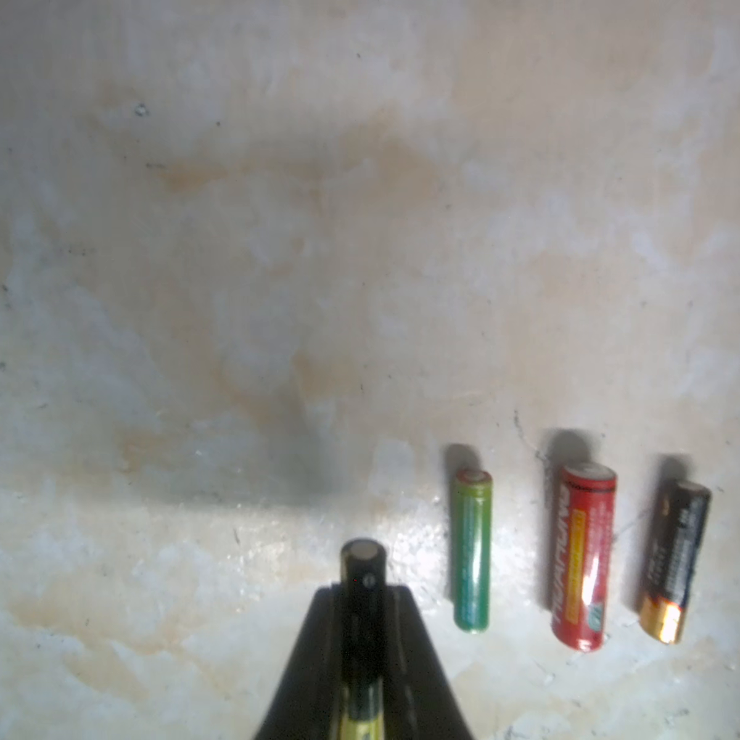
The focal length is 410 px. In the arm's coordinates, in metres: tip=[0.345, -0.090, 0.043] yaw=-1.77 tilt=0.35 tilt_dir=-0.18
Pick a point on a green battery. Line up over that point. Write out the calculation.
Green battery: at (472, 481)
Going straight down, the gripper lands at: (373, 605)
Gap right in the image ≈ 0.026 m
Gap up in the image ≈ 0.021 m
Image right, in the arm's axes = (cos(yaw), sin(yaw)) = (cos(-1.77), sin(-1.77)) = (-0.198, -0.980)
Image up, in the arm's axes = (-sin(yaw), cos(yaw)) = (0.980, -0.198)
Move = gap right × image right + gap up × image up = 0.026 × (-0.198, -0.980) + 0.021 × (0.980, -0.198) = (0.015, -0.030) m
New position = tip + move = (0.345, -0.090) + (0.015, -0.030) = (0.360, -0.120) m
Distance to move = √(0.015² + (-0.030)²) = 0.034 m
Lined up before moving (within 0.02 m)? 0.034 ≥ 0.02, so no
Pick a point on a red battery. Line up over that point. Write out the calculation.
Red battery: at (583, 533)
Going straight down, the gripper lands at: (373, 605)
Gap right in the image ≈ 0.054 m
Gap up in the image ≈ 0.009 m
Image right, in the arm's axes = (cos(yaw), sin(yaw)) = (cos(-1.77), sin(-1.77)) = (-0.198, -0.980)
Image up, in the arm's axes = (-sin(yaw), cos(yaw)) = (0.980, -0.198)
Move = gap right × image right + gap up × image up = 0.054 × (-0.198, -0.980) + 0.009 × (0.980, -0.198) = (-0.002, -0.055) m
New position = tip + move = (0.345, -0.090) + (-0.002, -0.055) = (0.343, -0.145) m
Distance to move = √((-0.002)² + (-0.055)²) = 0.055 m
Lined up before moving (within 0.02 m)? 0.055 ≥ 0.02, so no
